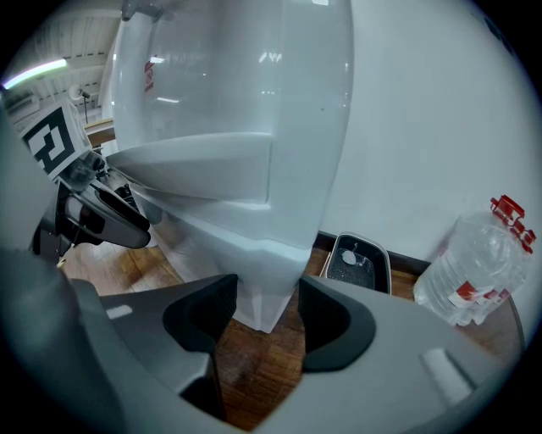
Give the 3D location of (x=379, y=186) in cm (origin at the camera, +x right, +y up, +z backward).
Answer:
(32.2, 8.2, -30.2)

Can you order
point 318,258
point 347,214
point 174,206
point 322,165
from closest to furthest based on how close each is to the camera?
1. point 322,165
2. point 174,206
3. point 347,214
4. point 318,258

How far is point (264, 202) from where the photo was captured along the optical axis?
0.202 ft

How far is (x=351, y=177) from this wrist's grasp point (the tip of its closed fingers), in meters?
0.371

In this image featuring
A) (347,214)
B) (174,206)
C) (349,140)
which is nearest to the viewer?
(174,206)

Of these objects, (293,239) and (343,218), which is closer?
(293,239)

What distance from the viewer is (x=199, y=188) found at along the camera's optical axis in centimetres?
7.1

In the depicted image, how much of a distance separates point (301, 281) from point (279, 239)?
40 millimetres

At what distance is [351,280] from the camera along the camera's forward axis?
0.285m

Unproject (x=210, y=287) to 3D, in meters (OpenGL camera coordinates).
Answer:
(-0.035, -0.043, -0.064)

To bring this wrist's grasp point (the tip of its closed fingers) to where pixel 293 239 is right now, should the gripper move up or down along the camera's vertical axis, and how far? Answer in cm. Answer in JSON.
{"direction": "up", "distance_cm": 3.9}

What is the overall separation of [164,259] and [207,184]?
55.6cm

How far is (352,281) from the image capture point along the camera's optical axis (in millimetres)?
283

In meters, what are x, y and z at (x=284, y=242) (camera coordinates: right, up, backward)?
(0.008, -0.016, -0.071)

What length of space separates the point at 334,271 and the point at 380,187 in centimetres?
27.9

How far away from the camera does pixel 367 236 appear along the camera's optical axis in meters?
0.385

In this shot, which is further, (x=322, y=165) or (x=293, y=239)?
(x=293, y=239)

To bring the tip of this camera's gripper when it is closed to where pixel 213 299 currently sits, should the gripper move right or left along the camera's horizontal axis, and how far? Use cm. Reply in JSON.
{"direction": "left", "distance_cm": 2.6}

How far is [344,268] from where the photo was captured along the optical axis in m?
0.315

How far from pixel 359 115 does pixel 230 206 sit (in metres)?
0.398

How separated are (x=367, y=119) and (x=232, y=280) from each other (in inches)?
17.19

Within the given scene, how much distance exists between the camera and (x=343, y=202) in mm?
379

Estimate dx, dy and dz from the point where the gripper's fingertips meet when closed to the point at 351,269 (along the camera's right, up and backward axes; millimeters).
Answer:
(236, -106, -203)

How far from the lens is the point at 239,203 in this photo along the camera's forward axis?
0.066 meters

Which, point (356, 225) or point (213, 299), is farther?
point (356, 225)

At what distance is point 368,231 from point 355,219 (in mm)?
71

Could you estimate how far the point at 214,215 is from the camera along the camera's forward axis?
0.077 metres
